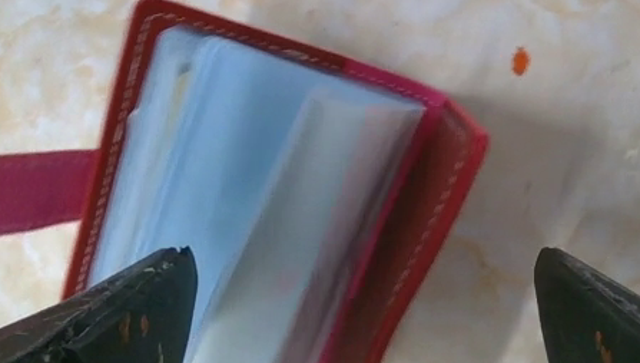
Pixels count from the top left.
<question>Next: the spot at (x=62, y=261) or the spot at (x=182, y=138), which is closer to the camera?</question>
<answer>The spot at (x=182, y=138) is closer.</answer>
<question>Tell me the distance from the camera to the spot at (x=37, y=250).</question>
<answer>Looks like 30.6 centimetres.</answer>
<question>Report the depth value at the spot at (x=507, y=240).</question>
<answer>It's roughly 16.6 centimetres from the lens.</answer>
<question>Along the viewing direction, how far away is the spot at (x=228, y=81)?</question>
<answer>14.9 centimetres from the camera.</answer>
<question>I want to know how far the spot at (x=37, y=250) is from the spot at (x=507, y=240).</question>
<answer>Close to 23.2 centimetres.</answer>
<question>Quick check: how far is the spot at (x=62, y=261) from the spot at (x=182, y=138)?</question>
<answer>About 17.1 centimetres apart.</answer>
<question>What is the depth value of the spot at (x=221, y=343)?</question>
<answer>I'd estimate 15.7 centimetres.</answer>
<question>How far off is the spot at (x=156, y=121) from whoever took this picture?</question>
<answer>Approximately 15.6 centimetres.</answer>
